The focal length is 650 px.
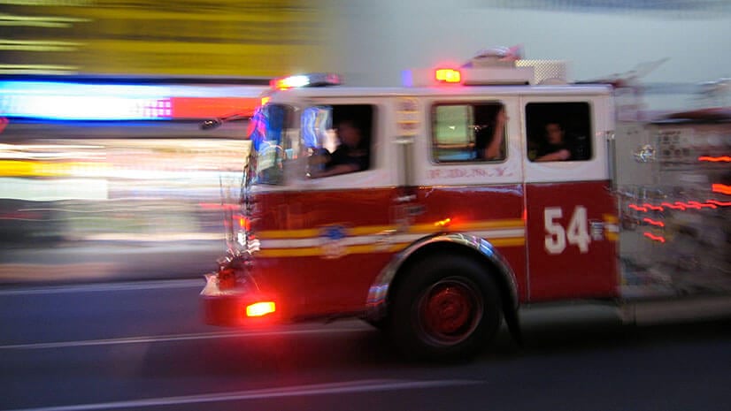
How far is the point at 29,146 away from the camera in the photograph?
1180 cm

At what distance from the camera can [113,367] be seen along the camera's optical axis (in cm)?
579

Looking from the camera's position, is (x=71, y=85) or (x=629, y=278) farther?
(x=71, y=85)

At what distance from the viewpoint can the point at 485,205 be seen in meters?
5.45

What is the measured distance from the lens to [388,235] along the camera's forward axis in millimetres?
5328

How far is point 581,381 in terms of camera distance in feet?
16.8

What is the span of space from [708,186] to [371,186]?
3178 mm

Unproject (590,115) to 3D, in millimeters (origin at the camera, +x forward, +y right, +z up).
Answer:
(5652, 1948, 781)

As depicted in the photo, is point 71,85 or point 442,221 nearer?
point 442,221

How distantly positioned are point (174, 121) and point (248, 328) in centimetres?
636

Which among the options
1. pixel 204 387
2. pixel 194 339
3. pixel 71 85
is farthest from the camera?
pixel 71 85

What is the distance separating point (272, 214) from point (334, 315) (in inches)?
38.2

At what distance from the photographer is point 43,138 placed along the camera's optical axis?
1179 cm

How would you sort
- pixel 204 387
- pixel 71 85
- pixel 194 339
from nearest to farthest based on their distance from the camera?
pixel 204 387, pixel 194 339, pixel 71 85

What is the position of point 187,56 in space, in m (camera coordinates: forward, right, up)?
(12.30, -3.35, 2.81)

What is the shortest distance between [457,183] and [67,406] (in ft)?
11.3

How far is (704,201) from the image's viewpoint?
602cm

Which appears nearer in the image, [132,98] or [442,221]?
[442,221]

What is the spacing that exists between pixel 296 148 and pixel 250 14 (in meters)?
8.08

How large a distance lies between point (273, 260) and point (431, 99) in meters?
1.85

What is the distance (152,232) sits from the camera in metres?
12.3

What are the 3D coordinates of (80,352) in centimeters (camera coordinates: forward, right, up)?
(634, -277, -142)

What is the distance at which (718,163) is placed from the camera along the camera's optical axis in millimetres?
5980
